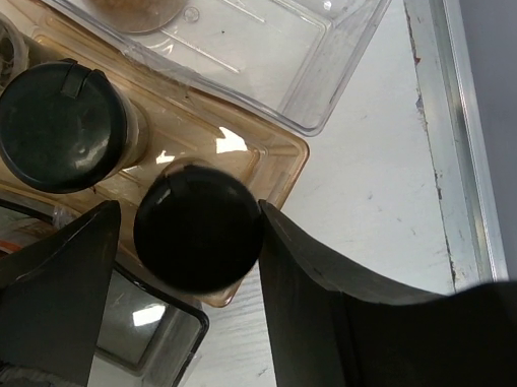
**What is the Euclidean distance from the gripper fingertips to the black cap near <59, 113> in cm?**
5.8 centimeters

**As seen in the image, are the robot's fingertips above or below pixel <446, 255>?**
above

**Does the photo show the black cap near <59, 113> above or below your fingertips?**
above

